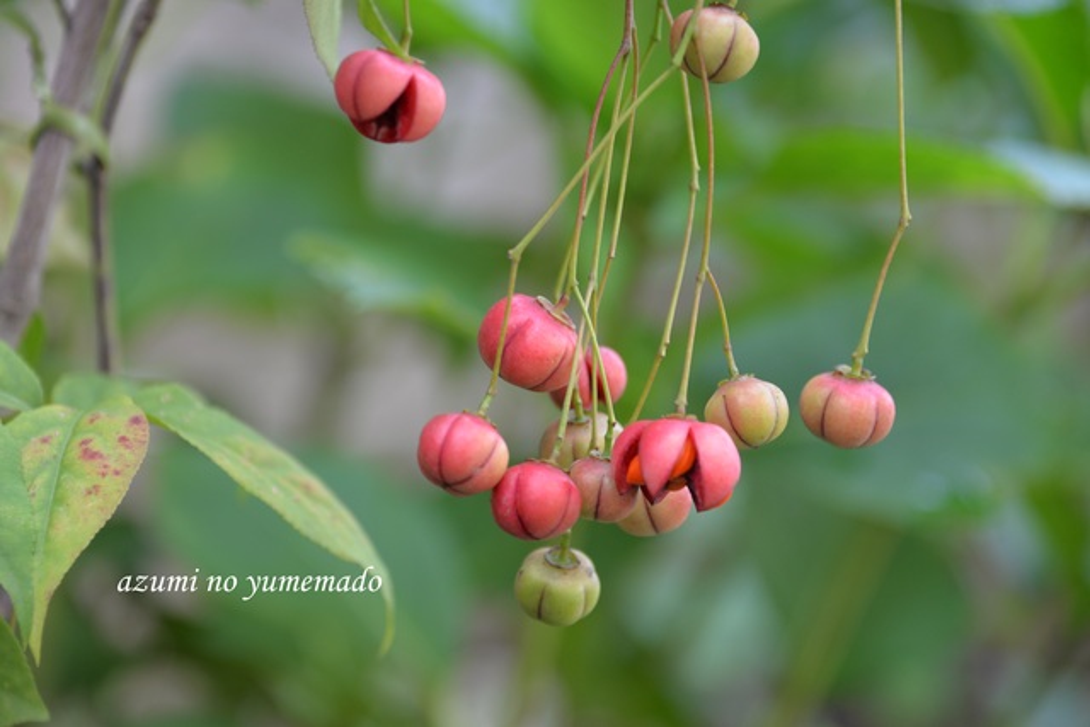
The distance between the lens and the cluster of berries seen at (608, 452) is 9.4 inches.
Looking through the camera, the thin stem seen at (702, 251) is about 9.1 inches away.
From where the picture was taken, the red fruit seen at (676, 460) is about 8.7 inches away.
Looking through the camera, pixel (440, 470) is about 9.0 inches away.
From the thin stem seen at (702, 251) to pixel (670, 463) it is 1.1 inches.
